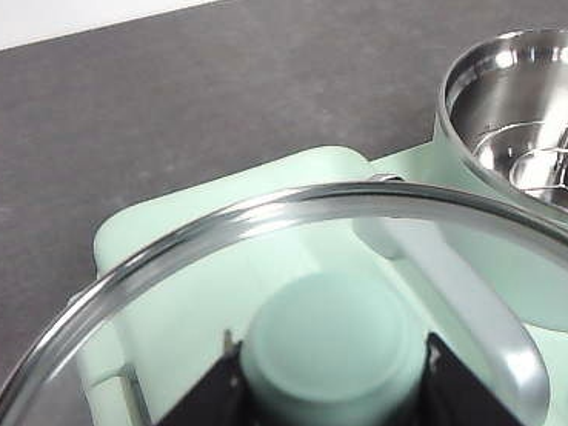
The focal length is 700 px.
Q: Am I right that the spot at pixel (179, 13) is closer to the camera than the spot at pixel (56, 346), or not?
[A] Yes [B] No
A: B
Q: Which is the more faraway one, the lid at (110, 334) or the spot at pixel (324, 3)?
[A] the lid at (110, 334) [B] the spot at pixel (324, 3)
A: B
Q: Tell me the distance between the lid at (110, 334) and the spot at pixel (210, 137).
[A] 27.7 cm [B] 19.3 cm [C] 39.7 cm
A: C
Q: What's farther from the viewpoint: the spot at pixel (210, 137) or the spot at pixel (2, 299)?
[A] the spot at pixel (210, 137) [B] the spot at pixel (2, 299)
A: A
